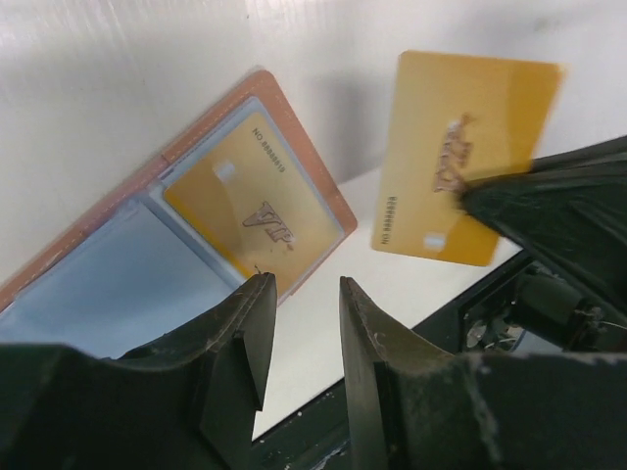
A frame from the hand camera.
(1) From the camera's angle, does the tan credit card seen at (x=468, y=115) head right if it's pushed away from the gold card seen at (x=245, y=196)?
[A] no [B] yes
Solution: B
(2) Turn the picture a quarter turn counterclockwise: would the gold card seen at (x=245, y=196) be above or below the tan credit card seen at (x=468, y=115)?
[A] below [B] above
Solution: A
